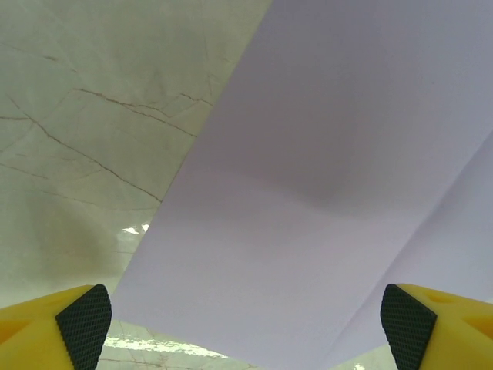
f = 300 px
1. Horizontal alignment with the paper near <324, 178> requires moving which way, left or right?
right
2. How far ahead, along the approach direction, is the paper near <324, 178> from the gripper fingers?
about 1.2 inches
